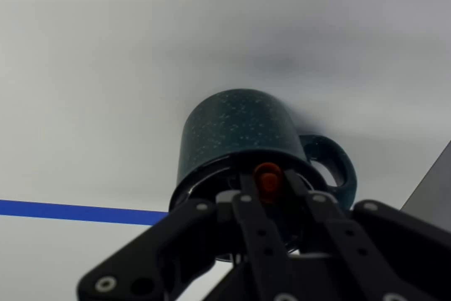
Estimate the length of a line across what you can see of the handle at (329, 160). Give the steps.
Real size: about 6.1 cm
Opposite edges: (312, 134), (354, 197)
Apparent size = sqrt((354 - 312)^2 + (197 - 134)^2) = 76 px
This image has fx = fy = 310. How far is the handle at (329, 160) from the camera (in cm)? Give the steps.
Depth = focal length * real size / apparent size = 310 * 6.1 / 76 = 24.9 cm
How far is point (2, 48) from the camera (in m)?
0.221
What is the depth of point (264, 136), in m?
0.184
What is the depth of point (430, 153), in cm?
28.6
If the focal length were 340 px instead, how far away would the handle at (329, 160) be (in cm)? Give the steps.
Depth = focal length * real size / apparent size = 340 * 6.1 / 76 = 27.3 cm
